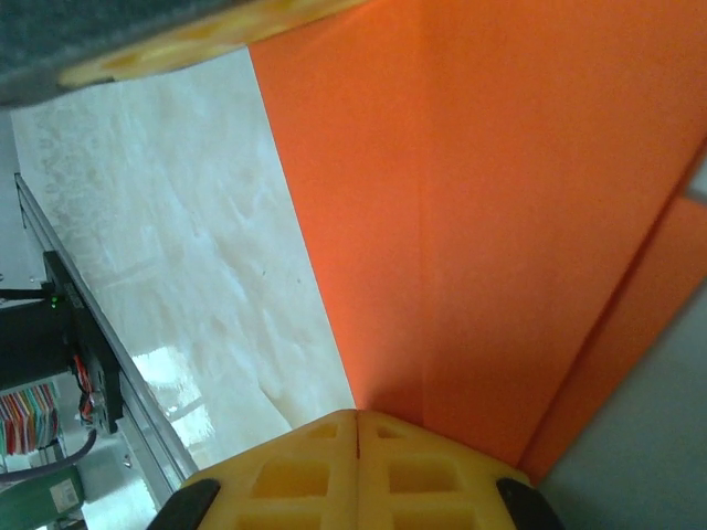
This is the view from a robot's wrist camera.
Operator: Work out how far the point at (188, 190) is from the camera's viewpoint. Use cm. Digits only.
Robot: 14.7
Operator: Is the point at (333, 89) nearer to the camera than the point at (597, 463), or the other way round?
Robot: point at (597, 463)
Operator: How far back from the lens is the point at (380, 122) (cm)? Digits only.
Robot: 7.7
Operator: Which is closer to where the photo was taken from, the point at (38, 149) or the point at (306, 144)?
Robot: point at (306, 144)
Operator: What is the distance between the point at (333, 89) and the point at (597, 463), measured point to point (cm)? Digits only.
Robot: 7.7
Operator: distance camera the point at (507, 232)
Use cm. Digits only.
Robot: 6.4
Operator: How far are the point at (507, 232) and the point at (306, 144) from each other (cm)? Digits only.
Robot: 5.0
